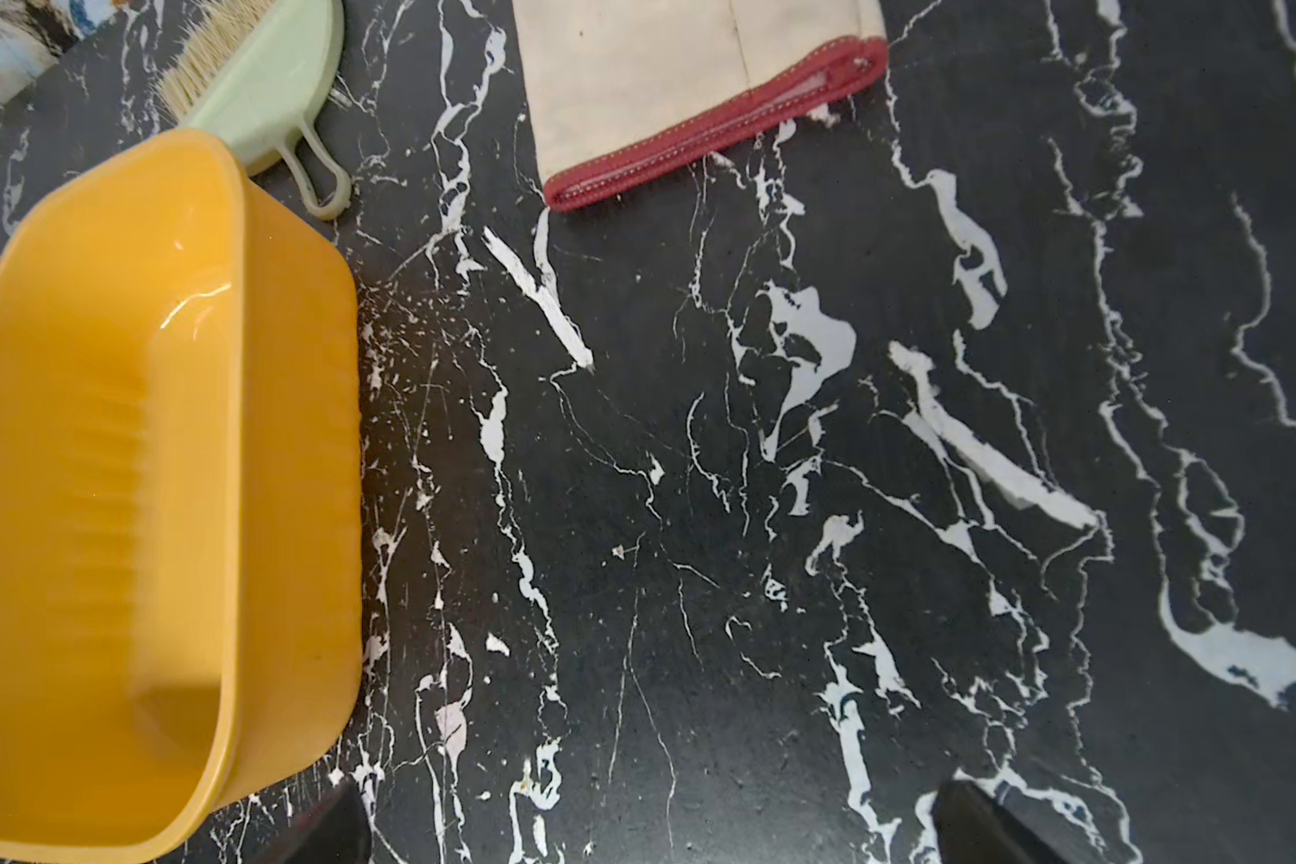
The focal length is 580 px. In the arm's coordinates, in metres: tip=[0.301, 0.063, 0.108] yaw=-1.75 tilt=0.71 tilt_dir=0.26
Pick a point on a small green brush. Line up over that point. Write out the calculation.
Small green brush: pixel (247, 84)
Where the gripper would land: (766, 702)
Error right in the image: about -0.263 m
Error up in the image: about 0.278 m
Image right, in the arm's axes = (cos(yaw), sin(yaw)) = (cos(-1.75), sin(-1.75)) = (-0.178, -0.984)
Image up, in the arm's axes = (-sin(yaw), cos(yaw)) = (0.984, -0.178)
Move = error right * image right + error up * image up = -0.263 * (-0.178, -0.984) + 0.278 * (0.984, -0.178) = (0.320, 0.209) m
New position = tip + move = (0.301, 0.063) + (0.320, 0.209) = (0.621, 0.272) m
Distance to move = sqrt(0.320^2 + 0.209^2) = 0.382 m
Already lined up (within 0.02 m)? 0.382 >= 0.02, so no
